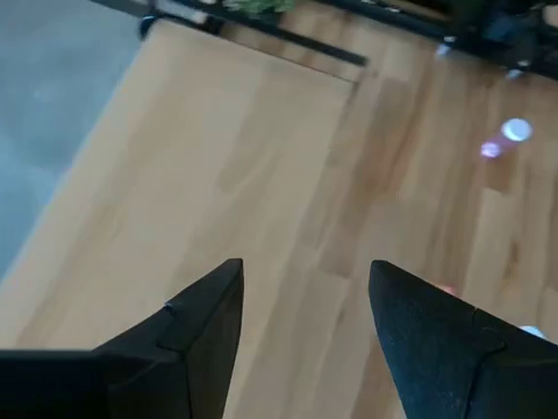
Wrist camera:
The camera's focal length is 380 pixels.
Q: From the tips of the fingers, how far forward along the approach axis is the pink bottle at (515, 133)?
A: 0.344m along the approach axis.
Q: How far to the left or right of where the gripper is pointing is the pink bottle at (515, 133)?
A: About 0.264m to the right, I think.
